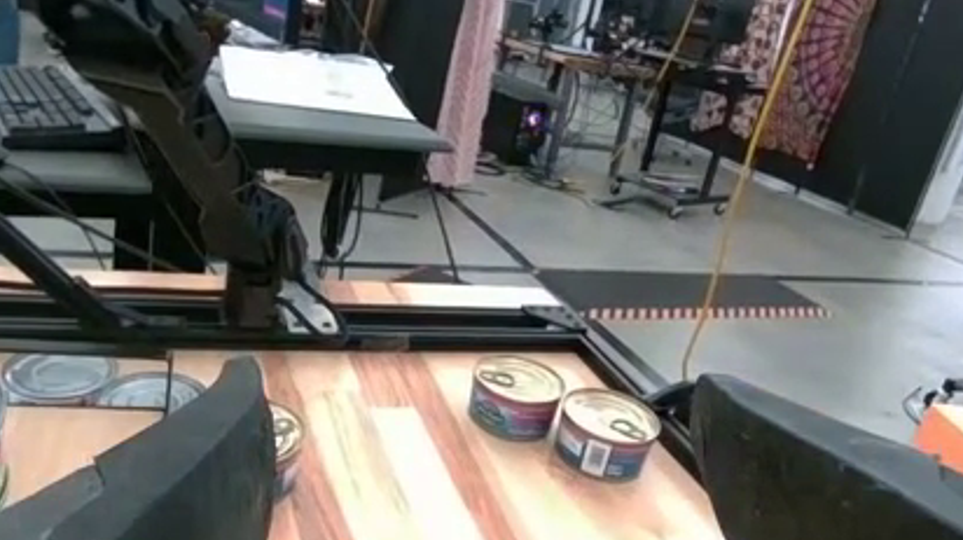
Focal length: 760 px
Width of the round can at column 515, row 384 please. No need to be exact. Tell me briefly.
Best guess: 77 mm.

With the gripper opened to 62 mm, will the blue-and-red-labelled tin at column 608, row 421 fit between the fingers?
no

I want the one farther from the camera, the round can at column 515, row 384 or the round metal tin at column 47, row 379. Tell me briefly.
The round can, I'd say.

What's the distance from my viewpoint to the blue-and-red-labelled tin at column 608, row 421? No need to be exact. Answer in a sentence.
It's about 659 mm away.

